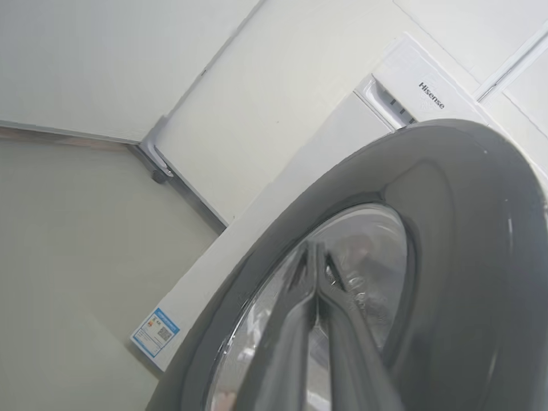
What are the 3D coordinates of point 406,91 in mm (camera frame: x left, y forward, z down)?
(-206, 419, -179)

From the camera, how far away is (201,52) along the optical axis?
100.2 centimetres

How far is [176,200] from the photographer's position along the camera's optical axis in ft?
3.773

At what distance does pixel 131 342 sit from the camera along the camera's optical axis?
0.608m

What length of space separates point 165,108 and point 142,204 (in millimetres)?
392

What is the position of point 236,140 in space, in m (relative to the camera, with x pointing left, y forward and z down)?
(0.139, 1.092, -0.244)

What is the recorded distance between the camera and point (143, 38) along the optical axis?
826 millimetres

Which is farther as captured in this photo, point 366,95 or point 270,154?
point 270,154

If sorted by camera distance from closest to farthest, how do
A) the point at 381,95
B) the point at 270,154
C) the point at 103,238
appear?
the point at 381,95
the point at 103,238
the point at 270,154

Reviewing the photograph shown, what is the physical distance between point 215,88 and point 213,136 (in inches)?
7.01

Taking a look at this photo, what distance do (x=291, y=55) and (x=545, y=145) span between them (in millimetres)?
885

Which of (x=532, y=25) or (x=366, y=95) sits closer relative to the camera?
(x=366, y=95)

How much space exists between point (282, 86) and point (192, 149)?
426mm

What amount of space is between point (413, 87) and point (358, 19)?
0.682 m

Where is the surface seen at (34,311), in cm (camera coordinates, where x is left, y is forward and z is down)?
(42.1, 51.9, 18.8)

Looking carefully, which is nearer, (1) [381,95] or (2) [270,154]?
(1) [381,95]

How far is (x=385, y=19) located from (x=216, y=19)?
0.550 m

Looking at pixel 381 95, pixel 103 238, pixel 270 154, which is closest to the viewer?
pixel 381 95

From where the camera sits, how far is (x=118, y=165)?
102.3 centimetres

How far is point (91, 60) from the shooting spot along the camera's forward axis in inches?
30.61

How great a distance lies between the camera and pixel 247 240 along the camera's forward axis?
1.600 feet

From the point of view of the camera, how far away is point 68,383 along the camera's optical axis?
0.479 m

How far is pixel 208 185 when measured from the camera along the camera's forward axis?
3.736ft
